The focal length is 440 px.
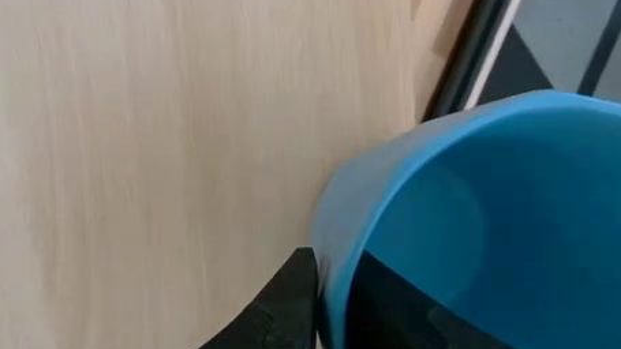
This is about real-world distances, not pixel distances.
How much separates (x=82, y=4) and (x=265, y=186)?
0.297 ft

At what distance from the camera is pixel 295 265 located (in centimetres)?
9.3

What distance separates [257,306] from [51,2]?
13.0 centimetres

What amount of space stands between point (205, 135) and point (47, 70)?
57 mm

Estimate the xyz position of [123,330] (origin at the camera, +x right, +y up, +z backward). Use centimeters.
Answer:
(-7.3, -6.1, -16.7)

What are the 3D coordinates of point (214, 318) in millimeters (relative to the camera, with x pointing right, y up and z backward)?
(-40, -60, -179)

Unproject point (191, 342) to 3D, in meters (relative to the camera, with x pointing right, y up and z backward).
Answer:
(-0.049, -0.070, -0.177)

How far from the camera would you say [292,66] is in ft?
0.57

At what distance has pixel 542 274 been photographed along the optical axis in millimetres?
143

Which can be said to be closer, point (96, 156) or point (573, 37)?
point (96, 156)

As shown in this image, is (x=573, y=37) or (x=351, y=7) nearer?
(x=351, y=7)

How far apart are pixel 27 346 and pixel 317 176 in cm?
12.7

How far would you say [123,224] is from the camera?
6.34 inches

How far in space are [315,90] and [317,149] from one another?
0.02m

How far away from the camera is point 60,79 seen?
0.15 metres

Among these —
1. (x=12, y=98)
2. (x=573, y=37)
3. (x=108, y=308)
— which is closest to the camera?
(x=12, y=98)

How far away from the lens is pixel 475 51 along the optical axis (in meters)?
0.36

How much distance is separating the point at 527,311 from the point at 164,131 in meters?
0.14

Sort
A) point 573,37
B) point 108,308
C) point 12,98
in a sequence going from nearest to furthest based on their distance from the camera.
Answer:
point 12,98 → point 108,308 → point 573,37

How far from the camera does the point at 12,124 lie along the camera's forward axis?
5.67 inches

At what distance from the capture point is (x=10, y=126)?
144 millimetres

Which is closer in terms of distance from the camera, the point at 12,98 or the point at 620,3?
the point at 12,98

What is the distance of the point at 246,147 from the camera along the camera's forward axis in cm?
17.2
